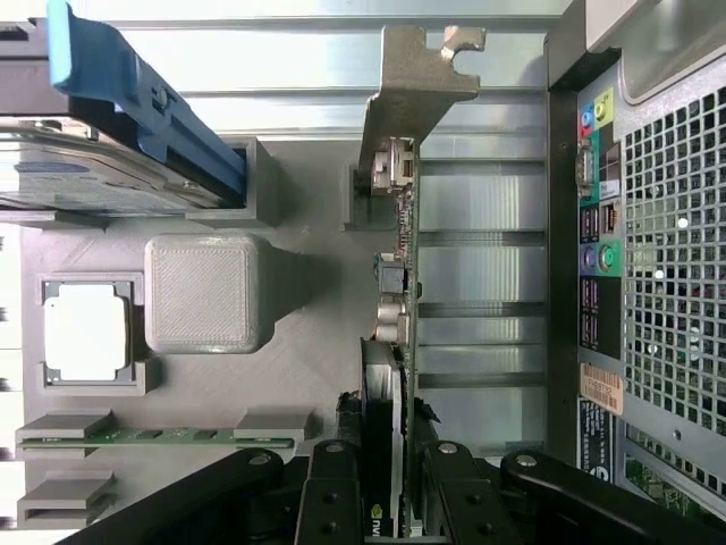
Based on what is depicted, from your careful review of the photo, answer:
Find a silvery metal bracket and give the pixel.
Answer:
(413,91)

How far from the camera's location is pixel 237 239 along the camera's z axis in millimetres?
105

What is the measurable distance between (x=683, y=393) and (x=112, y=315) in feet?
0.84

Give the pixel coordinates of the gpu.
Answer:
(399, 288)

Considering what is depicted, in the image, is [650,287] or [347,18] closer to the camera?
[650,287]

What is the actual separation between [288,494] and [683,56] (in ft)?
0.67

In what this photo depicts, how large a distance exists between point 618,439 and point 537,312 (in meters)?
0.08

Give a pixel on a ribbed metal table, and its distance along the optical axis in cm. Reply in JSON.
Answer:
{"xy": [284, 69], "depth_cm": 24.9}

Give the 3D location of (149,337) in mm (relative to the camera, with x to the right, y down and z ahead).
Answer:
(-50, 14, 105)

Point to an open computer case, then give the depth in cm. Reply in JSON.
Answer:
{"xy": [670, 227], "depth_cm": 16.5}

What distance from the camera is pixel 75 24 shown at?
84mm

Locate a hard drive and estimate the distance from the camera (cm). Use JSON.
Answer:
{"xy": [91, 187], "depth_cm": 15.8}

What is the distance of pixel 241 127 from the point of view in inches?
9.85

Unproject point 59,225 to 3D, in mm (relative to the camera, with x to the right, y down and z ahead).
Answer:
(-151, -26, 221)

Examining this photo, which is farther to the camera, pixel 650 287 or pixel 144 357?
pixel 144 357

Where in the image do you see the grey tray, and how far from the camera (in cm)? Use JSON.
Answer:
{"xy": [307, 216], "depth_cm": 24.4}

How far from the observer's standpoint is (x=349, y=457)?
0.10m

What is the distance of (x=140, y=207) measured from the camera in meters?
0.20

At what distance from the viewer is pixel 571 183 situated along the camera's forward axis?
23.1 cm

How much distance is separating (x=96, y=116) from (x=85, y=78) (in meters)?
0.01

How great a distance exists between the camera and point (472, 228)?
25.1cm

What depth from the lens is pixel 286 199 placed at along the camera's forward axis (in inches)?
9.61
